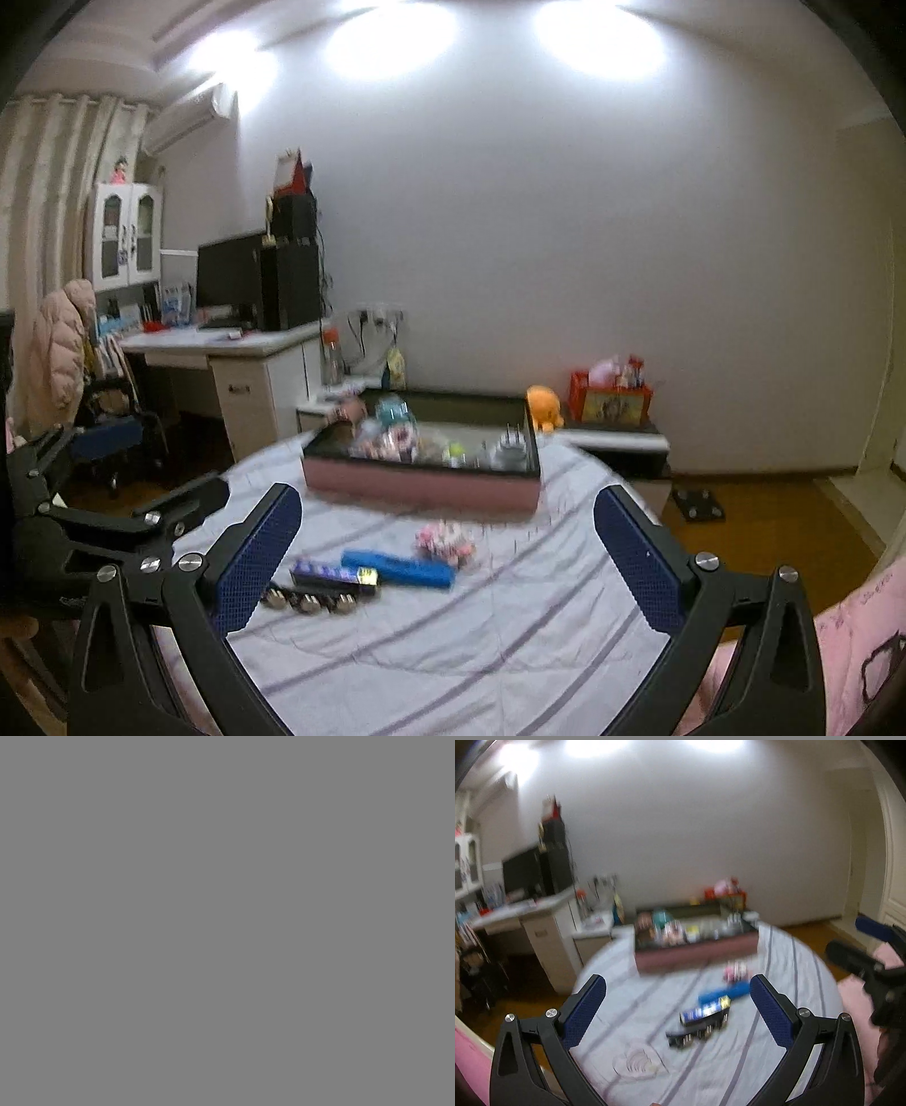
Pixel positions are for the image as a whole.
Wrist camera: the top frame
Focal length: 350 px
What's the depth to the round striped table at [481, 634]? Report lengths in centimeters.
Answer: about 20.8 centimeters
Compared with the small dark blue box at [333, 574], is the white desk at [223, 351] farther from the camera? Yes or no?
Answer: yes
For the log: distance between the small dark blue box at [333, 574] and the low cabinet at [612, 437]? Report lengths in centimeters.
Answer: about 117.1 centimeters
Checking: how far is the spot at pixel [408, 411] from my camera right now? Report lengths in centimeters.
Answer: about 51.8 centimeters
